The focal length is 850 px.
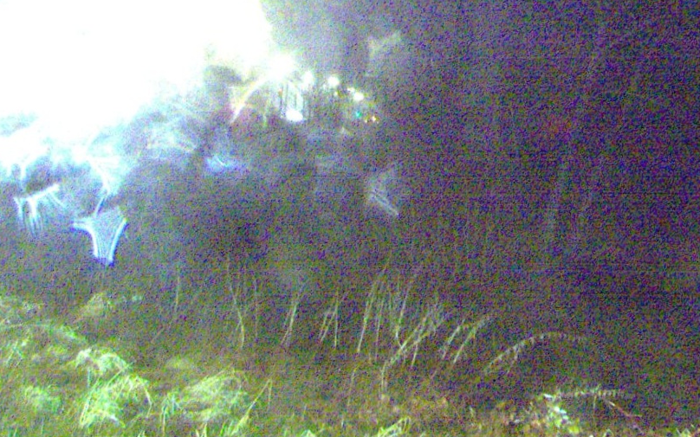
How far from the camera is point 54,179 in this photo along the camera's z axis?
80.9 feet

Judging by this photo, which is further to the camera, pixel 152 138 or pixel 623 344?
pixel 152 138

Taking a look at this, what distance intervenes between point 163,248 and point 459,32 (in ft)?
179

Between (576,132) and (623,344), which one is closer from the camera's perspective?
(623,344)

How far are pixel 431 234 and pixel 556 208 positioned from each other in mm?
4306

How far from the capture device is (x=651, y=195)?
28540 mm

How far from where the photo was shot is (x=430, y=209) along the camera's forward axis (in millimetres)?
26322

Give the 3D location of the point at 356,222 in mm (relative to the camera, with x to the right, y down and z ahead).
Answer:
(217, 124, 31228)

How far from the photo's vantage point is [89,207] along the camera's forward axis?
23.2m

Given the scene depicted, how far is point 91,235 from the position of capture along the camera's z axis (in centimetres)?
2224

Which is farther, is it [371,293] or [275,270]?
[275,270]

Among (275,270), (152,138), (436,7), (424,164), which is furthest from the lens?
(436,7)

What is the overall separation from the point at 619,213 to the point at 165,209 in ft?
52.9

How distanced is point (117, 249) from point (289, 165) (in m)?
12.5

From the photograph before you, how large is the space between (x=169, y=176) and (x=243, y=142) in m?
3.01

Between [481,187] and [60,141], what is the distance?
15.1 m

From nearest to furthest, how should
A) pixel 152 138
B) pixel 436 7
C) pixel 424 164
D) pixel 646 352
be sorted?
1. pixel 646 352
2. pixel 424 164
3. pixel 152 138
4. pixel 436 7

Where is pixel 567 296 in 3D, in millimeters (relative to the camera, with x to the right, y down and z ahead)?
(6470, 2197, 25743)

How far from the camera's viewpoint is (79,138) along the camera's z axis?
104 ft

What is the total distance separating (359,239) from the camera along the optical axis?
31332 mm

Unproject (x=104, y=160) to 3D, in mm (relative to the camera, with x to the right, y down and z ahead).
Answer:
(-8695, -1981, 30203)

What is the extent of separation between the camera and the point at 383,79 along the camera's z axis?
5566 cm

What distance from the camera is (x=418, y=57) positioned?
74895mm
